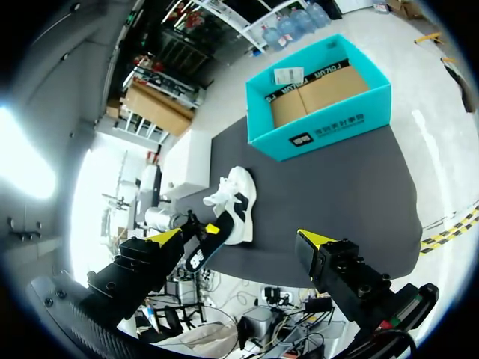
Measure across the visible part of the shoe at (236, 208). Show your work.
Actual size ≈ 24.8 cm
Endpoints: (221, 178), (252, 238)
Size in pixels = sqrt((252 - 221)^2 + (238 - 178)^2) = 68 px
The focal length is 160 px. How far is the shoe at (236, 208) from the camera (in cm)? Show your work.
Distance from the camera = focal length * actual size / size in pixels = 160 * 24.8 / 68 = 58.4 cm
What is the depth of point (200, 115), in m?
3.131
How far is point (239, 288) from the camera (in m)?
1.362
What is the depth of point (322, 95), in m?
0.445
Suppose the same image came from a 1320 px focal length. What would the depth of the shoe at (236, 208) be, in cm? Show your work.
Distance from the camera = focal length * actual size / size in pixels = 1320 * 24.8 / 68 = 481.4 cm
